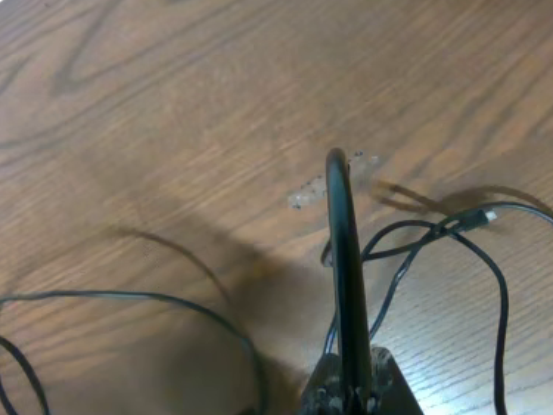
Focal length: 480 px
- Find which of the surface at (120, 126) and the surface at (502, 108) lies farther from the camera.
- the surface at (120, 126)
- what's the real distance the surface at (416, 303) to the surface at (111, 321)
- 10.7 inches
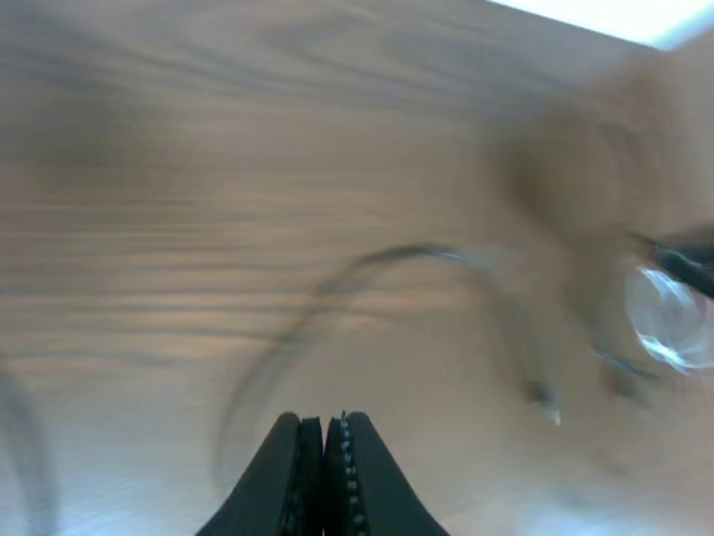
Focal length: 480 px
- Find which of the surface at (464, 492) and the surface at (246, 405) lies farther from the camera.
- the surface at (464, 492)
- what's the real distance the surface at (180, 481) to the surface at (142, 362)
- 3.0 inches
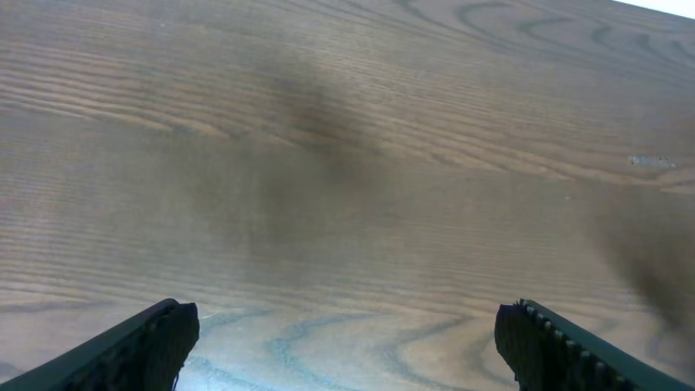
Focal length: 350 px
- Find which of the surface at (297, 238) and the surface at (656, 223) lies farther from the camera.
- the surface at (656, 223)
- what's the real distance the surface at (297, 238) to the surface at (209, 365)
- 5.7 inches
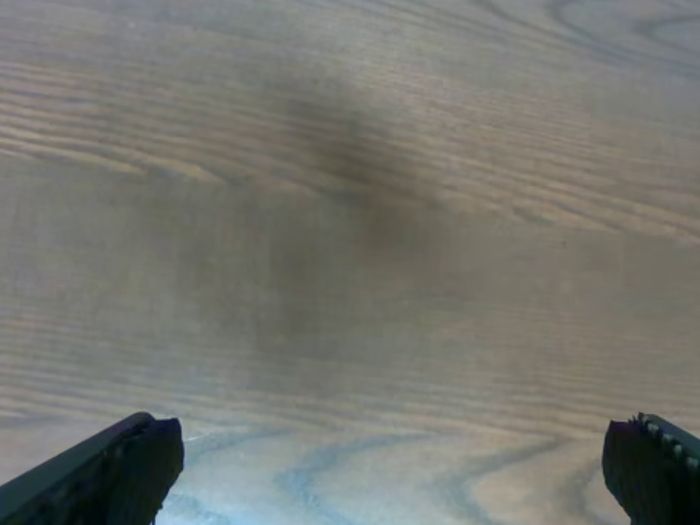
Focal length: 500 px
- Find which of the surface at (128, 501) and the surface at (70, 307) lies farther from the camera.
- the surface at (70, 307)
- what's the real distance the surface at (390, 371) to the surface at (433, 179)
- 6.6 inches
